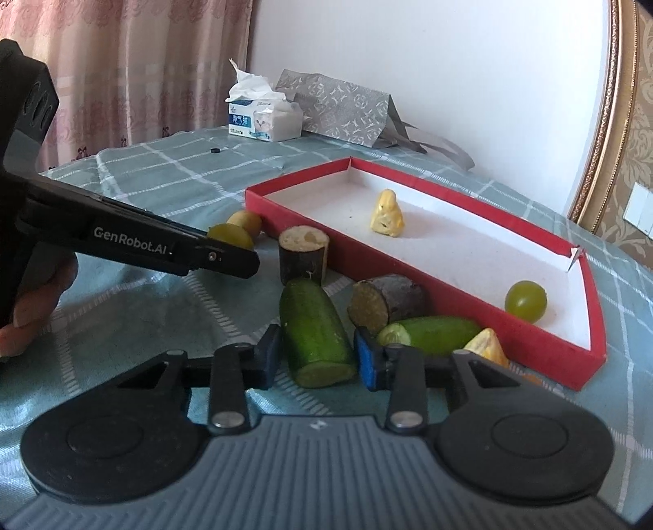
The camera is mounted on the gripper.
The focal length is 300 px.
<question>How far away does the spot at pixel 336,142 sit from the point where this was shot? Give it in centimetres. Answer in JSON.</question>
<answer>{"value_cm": 59.1}</answer>
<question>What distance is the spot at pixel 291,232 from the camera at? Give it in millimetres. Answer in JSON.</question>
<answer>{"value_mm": 213}</answer>
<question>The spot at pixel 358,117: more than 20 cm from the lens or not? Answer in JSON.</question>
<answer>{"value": true}</answer>
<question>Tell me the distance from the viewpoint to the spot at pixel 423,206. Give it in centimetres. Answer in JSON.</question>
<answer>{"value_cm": 35.1}</answer>
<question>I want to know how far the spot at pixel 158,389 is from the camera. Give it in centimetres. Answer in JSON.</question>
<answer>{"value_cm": 6.4}</answer>
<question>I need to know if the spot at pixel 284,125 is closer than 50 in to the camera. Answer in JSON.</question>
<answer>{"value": true}</answer>
